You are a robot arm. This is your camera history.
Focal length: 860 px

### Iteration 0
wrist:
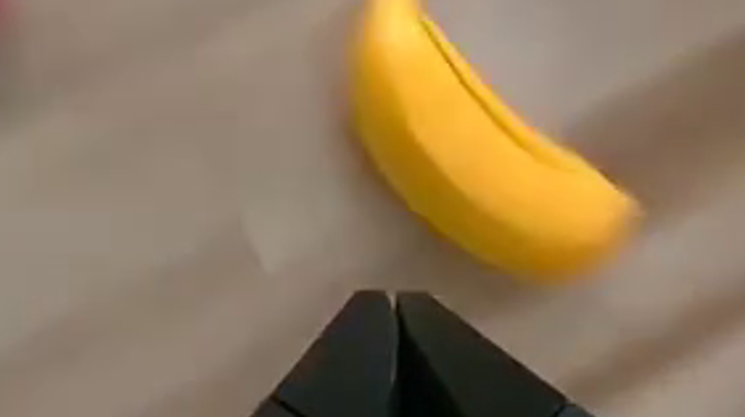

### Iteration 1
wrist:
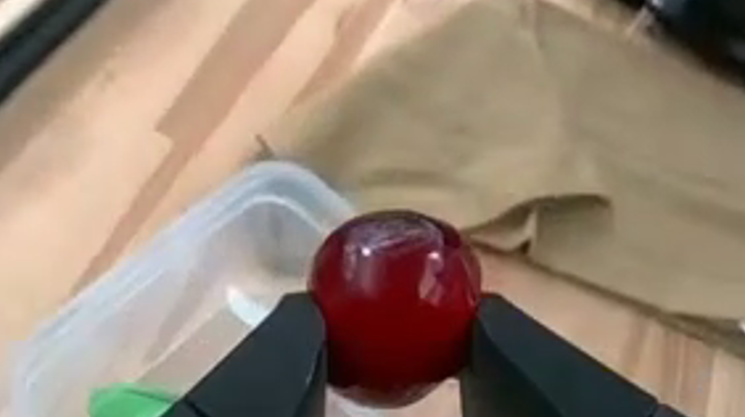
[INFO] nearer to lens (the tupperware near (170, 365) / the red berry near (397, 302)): the red berry
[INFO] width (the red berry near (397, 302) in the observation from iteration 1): 1.8 cm
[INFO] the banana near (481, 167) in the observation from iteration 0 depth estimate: 21.6 cm
